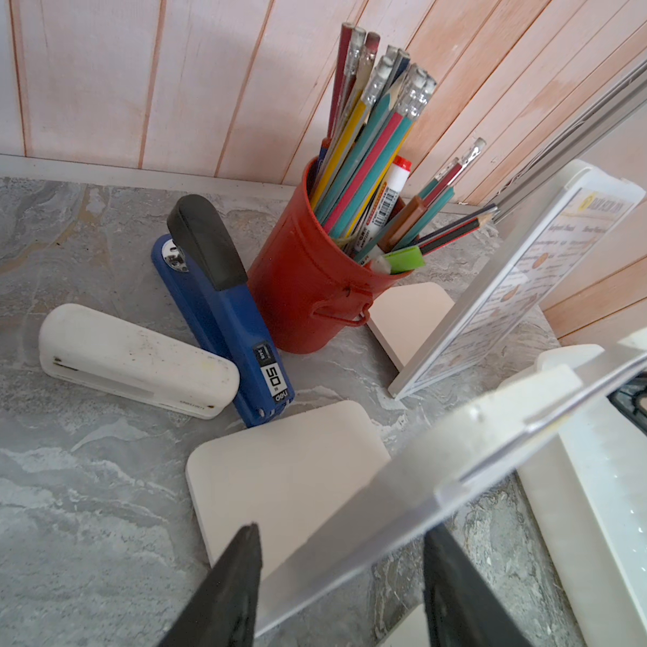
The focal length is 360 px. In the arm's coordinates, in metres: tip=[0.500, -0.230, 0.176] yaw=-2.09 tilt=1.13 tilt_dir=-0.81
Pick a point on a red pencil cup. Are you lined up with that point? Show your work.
Red pencil cup: pixel (315, 293)
Going straight down, the gripper lands at: (198, 562)
Error right in the image ≈ 0.027 m
Error up in the image ≈ 0.139 m
Image right, in the arm's axes = (cos(yaw), sin(yaw)) = (cos(-2.09), sin(-2.09)) = (-0.496, -0.868)
Image up, in the arm's axes = (-sin(yaw), cos(yaw)) = (0.868, -0.496)
Move = error right × image right + error up × image up = 0.027 × (-0.496, -0.868) + 0.139 × (0.868, -0.496) = (0.107, -0.092) m
Goal = tip + move = (0.500, -0.230) + (0.107, -0.092) = (0.607, -0.322) m
Distance to move = √(0.107² + (-0.092)²) = 0.141 m
Lined up (within 0.02 m)? 0.141 ≥ 0.02, so no
